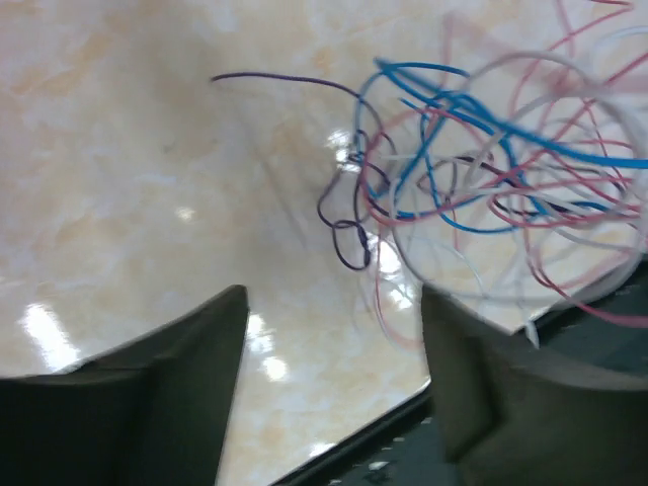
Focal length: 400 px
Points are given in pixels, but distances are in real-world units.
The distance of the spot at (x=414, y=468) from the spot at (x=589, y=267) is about 18.8 cm.
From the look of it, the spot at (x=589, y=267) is 28.4 cm from the camera.
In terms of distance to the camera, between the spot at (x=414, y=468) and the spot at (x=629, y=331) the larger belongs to the spot at (x=629, y=331).
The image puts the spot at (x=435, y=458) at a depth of 25.9 cm.
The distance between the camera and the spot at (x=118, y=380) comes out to 6.3 cm.
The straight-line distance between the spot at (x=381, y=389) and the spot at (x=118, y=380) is 20.8 cm.
